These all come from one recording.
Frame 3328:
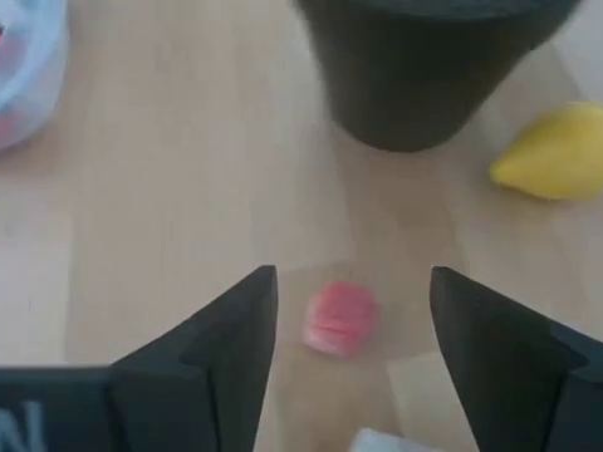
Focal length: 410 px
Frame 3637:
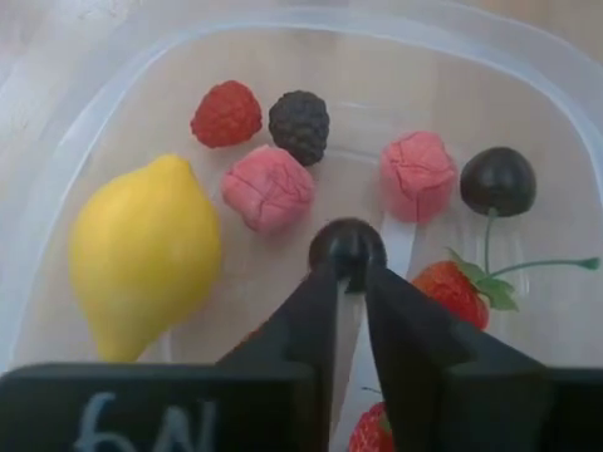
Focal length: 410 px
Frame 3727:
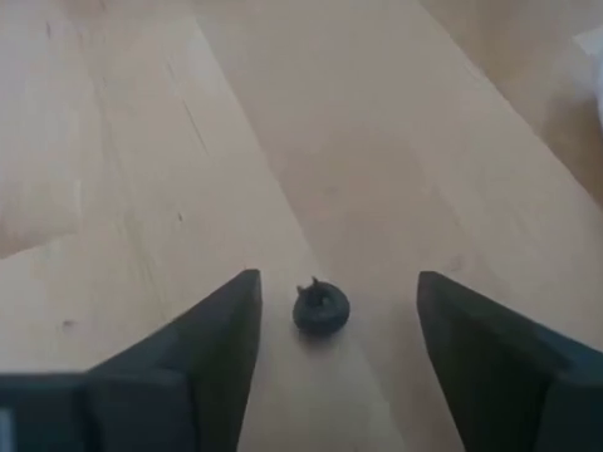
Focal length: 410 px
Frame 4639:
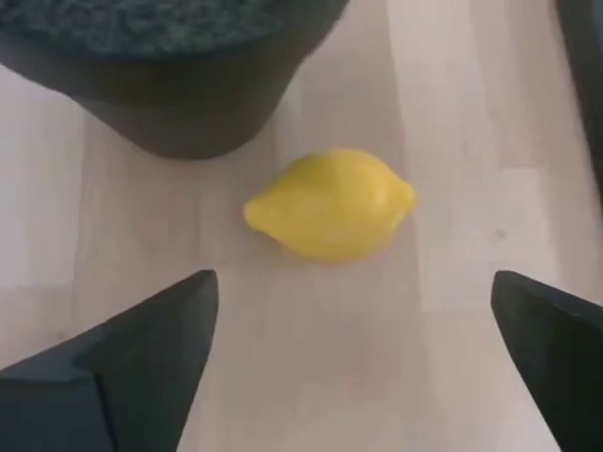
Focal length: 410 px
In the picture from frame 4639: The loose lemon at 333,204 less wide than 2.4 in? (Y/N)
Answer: Y
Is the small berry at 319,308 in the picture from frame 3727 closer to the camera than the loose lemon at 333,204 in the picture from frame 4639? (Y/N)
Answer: Y
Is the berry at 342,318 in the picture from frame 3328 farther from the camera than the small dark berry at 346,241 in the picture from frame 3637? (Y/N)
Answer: Y
